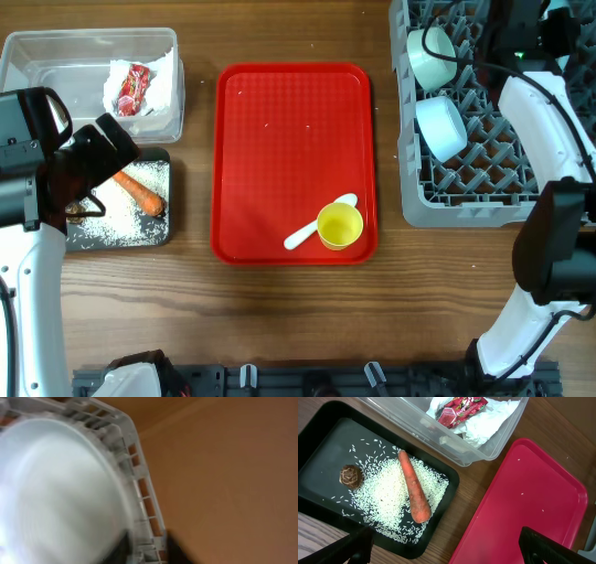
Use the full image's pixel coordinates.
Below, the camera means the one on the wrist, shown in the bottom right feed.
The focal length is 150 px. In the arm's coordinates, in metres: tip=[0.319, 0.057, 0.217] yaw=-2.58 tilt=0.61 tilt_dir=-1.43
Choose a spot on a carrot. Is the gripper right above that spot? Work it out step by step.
Carrot: at (415, 490)
Spot straight below the gripper: (418, 507)
Offset right in the image ≈ -0.005 m
Offset up in the image ≈ 0.033 m
Image right, in the arm's axes = (cos(yaw), sin(yaw)) = (cos(-2.58), sin(-2.58)) = (-0.846, -0.533)
Image up, in the arm's axes = (-sin(yaw), cos(yaw)) = (0.533, -0.846)
Move = offset right * image right + offset up * image up = -0.005 * (-0.846, -0.533) + 0.033 * (0.533, -0.846) = (0.022, -0.025) m
Target = tip + move = (0.319, 0.057) + (0.022, -0.025) = (0.341, 0.032) m
Distance to move = sqrt(0.022^2 + (-0.025)^2) = 0.033 m
Lined up (within 0.02 m)? 0.033 >= 0.02, so no
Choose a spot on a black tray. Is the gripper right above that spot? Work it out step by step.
Black tray: at (326, 448)
Spot straight below the gripper: (418, 507)
Offset right in the image ≈ -0.166 m
Offset up in the image ≈ 0.106 m
Image right, in the arm's axes = (cos(yaw), sin(yaw)) = (cos(-2.58), sin(-2.58)) = (-0.846, -0.533)
Image up, in the arm's axes = (-sin(yaw), cos(yaw)) = (0.533, -0.846)
Move = offset right * image right + offset up * image up = -0.166 * (-0.846, -0.533) + 0.106 * (0.533, -0.846) = (0.197, -0.001) m
Target = tip + move = (0.319, 0.057) + (0.197, -0.001) = (0.516, 0.056) m
Distance to move = sqrt(0.197^2 + (-0.001)^2) = 0.197 m
Lined up (within 0.02 m)? 0.197 >= 0.02, so no
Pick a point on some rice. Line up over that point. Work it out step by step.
Rice: at (387, 496)
Spot straight below the gripper: (418, 507)
Offset right in the image ≈ -0.057 m
Offset up in the image ≈ 0.020 m
Image right, in the arm's axes = (cos(yaw), sin(yaw)) = (cos(-2.58), sin(-2.58)) = (-0.846, -0.533)
Image up, in the arm's axes = (-sin(yaw), cos(yaw)) = (0.533, -0.846)
Move = offset right * image right + offset up * image up = -0.057 * (-0.846, -0.533) + 0.020 * (0.533, -0.846) = (0.059, 0.013) m
Target = tip + move = (0.319, 0.057) + (0.059, 0.013) = (0.378, 0.070) m
Distance to move = sqrt(0.059^2 + 0.013^2) = 0.060 m
Lined up before the move (within 0.02 m)? 0.060 >= 0.02, so no
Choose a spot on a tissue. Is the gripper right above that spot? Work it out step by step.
Tissue: at (484, 425)
Spot straight below the gripper: (418, 507)
Offset right in the image ≈ 0.127 m
Offset up in the image ≈ 0.167 m
Image right, in the arm's axes = (cos(yaw), sin(yaw)) = (cos(-2.58), sin(-2.58)) = (-0.846, -0.533)
Image up, in the arm's axes = (-sin(yaw), cos(yaw)) = (0.533, -0.846)
Move = offset right * image right + offset up * image up = 0.127 * (-0.846, -0.533) + 0.167 * (0.533, -0.846) = (-0.018, -0.209) m
Target = tip + move = (0.319, 0.057) + (-0.018, -0.209) = (0.301, -0.152) m
Distance to move = sqrt((-0.018)^2 + (-0.209)^2) = 0.210 m
Lined up (within 0.02 m)? 0.210 >= 0.02, so no
